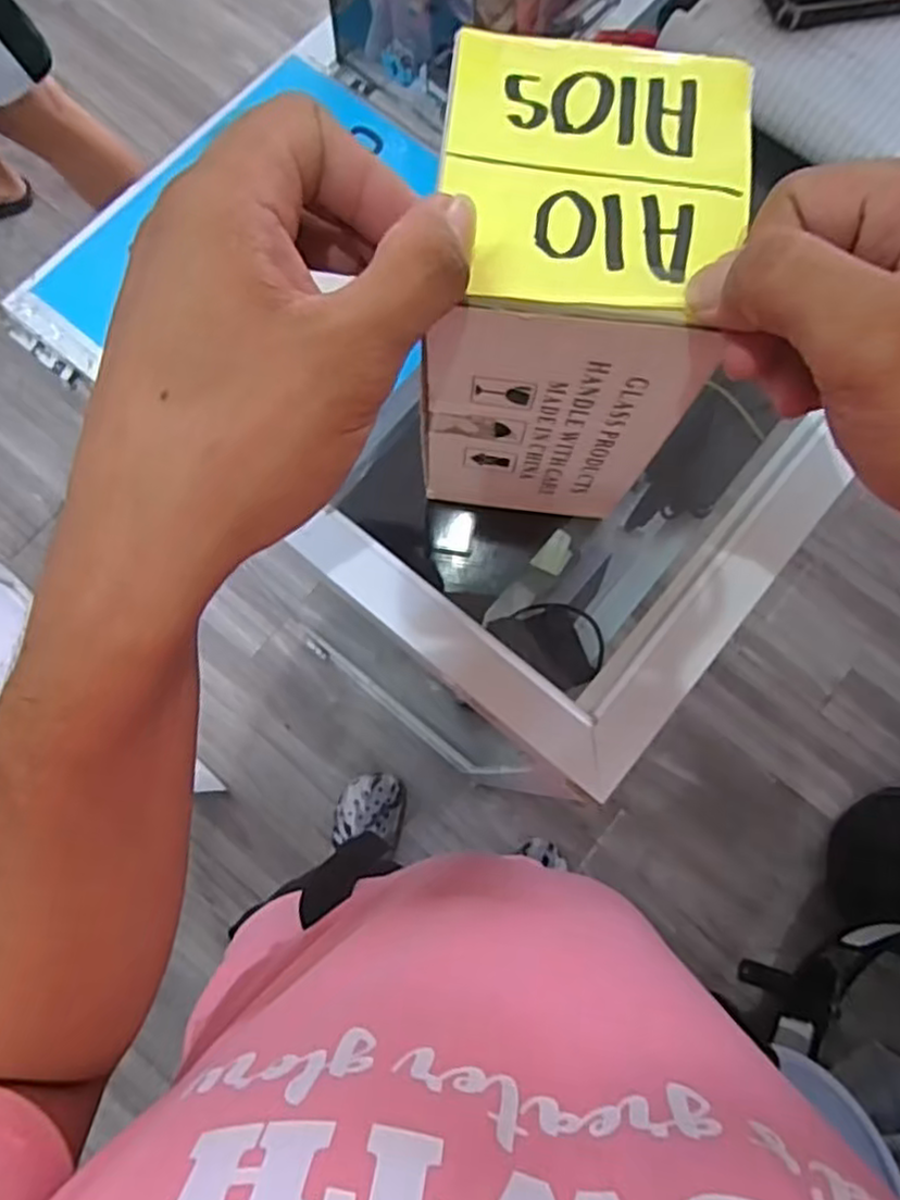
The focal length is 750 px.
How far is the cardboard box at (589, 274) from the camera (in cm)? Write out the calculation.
Edge pixels: (616, 45), (564, 517)
Actual size ≈ 18.9 cm
Size in the image = √((616 − 564)² + (517 − 45)²) = 475 px
Depth = focal length × actual size ÷ size in the image = 750 × 18.9 ÷ 475 = 29.8 cm
